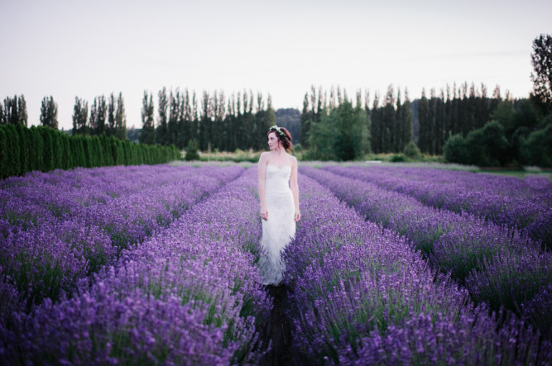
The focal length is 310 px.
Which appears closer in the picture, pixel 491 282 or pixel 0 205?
pixel 491 282

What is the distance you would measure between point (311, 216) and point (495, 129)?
24223 mm

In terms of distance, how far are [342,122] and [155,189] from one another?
27.9 meters

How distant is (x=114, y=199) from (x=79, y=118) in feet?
180

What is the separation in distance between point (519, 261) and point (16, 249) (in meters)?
3.71

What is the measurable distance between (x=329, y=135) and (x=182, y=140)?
2687 cm

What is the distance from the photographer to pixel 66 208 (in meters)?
4.11

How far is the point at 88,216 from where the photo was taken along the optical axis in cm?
357

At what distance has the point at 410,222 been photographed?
12.4 feet

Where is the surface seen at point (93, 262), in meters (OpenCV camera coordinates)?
(-1.54, 0.67, 2.61)

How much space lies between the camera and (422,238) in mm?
3480

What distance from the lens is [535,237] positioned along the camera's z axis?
3.47 metres

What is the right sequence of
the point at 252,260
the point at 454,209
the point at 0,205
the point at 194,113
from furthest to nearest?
the point at 194,113, the point at 454,209, the point at 0,205, the point at 252,260

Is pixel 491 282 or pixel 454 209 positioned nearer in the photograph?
pixel 491 282

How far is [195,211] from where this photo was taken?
388 centimetres

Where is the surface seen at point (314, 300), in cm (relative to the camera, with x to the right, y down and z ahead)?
(24, 71, 187)

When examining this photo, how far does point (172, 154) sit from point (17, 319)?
3017 centimetres

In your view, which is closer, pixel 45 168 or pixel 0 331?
pixel 0 331

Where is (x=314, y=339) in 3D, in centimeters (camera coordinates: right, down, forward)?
(21, 87, 172)

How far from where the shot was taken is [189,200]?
558 cm

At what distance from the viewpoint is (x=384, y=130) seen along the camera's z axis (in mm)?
51094

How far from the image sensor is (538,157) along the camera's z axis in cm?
1922

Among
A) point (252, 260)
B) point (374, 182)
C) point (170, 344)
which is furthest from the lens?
point (374, 182)
